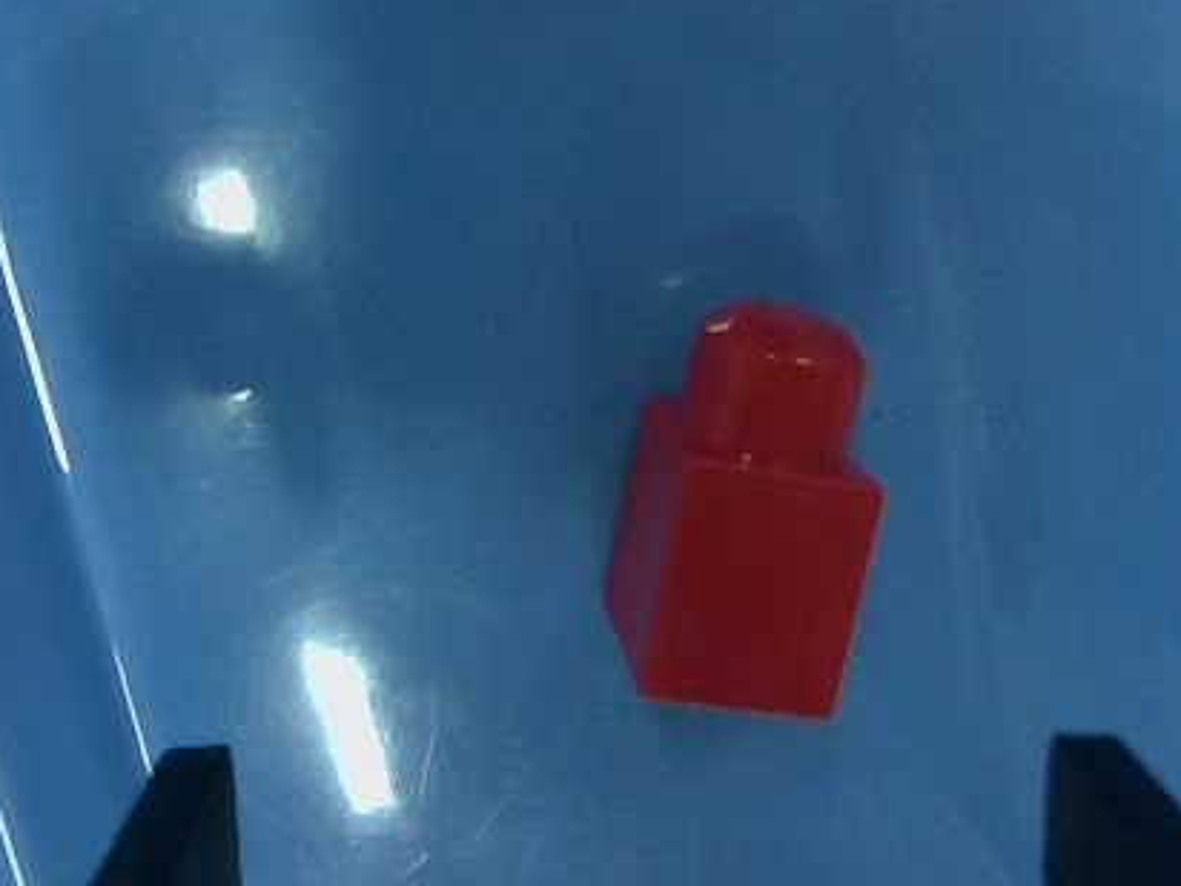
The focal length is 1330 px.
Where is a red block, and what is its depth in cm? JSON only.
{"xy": [740, 549], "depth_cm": 19.3}
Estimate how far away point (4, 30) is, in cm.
19.2
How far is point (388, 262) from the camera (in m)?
0.21
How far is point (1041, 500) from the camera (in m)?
0.23
